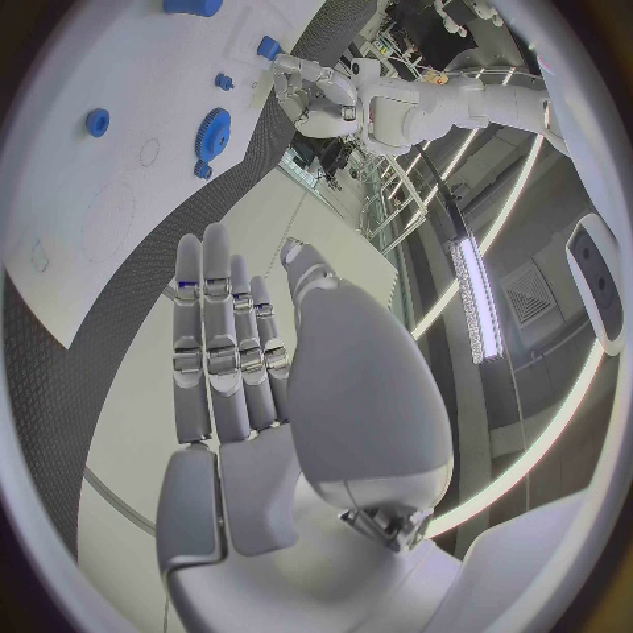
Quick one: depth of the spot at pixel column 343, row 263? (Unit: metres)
1.22

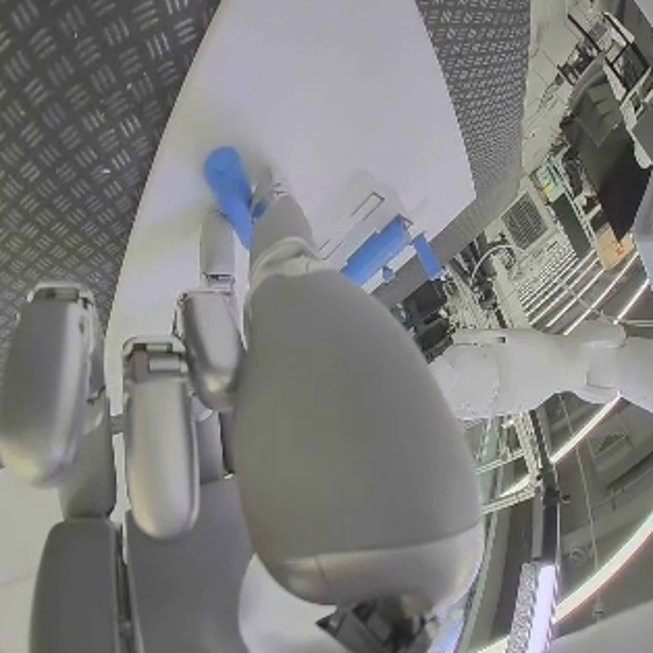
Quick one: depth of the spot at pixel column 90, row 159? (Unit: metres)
0.06

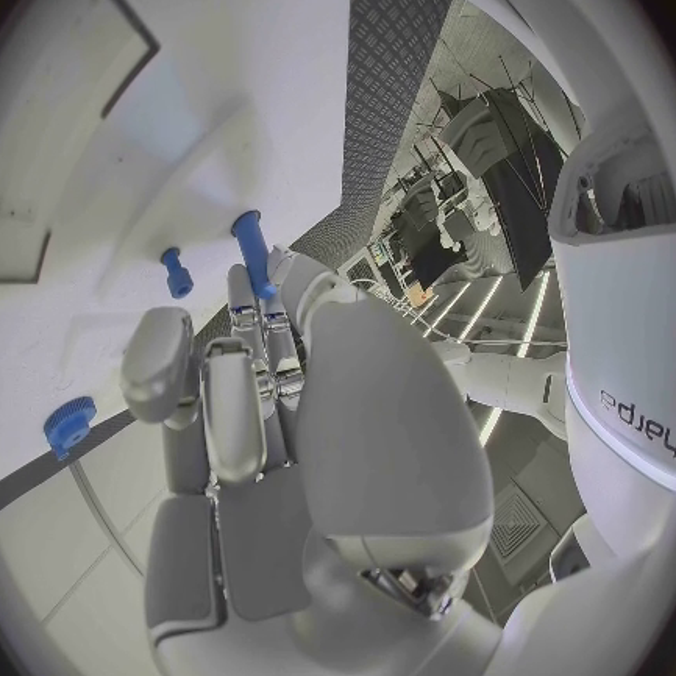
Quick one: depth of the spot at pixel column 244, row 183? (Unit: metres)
0.09

